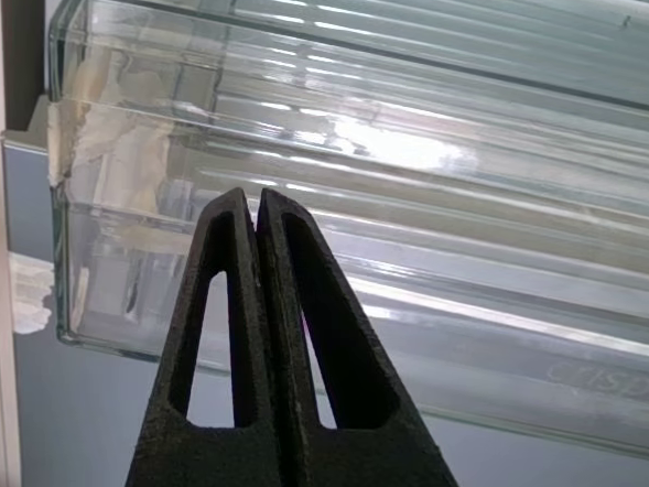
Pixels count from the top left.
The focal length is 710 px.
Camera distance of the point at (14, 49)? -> 487 mm
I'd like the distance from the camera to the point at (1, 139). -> 446 mm
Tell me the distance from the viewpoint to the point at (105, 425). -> 694 mm
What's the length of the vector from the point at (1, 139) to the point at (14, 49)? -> 83 mm
